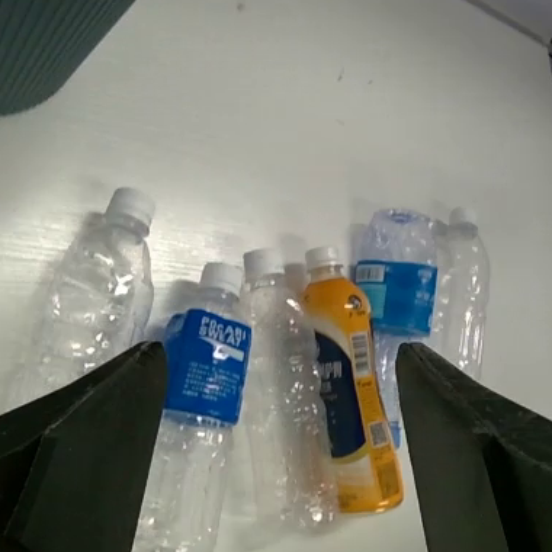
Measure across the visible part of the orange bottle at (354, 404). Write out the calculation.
True span ≈ 21.2 cm
Edge pixels: (327, 247), (374, 512)
Span in the image = √((374 - 327)² + (512 - 247)²) = 269 px
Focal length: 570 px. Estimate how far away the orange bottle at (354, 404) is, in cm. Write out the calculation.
Depth = focal length · true span / span in the image = 570 · 21.2 / 269 = 44.9 cm
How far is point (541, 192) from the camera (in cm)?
79.6
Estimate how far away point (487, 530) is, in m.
0.079
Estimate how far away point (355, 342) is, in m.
0.453
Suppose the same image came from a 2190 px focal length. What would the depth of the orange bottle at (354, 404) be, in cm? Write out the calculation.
Depth = focal length · true span / span in the image = 2190 · 21.2 / 269 = 172.6 cm
